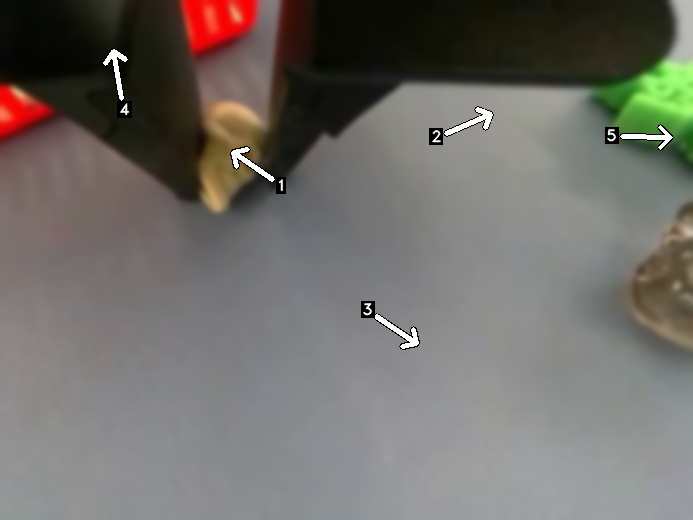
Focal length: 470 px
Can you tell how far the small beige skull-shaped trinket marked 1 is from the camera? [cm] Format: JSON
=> {"answer_cm": 9.5}
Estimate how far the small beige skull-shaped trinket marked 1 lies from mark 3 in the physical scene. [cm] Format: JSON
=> {"answer_cm": 5.2}
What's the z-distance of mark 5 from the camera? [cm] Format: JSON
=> {"answer_cm": 10.4}
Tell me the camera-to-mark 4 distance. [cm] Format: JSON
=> {"answer_cm": 5.2}
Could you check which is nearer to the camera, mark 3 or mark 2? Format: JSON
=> {"answer": "mark 3"}
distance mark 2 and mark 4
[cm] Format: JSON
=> {"answer_cm": 8.7}
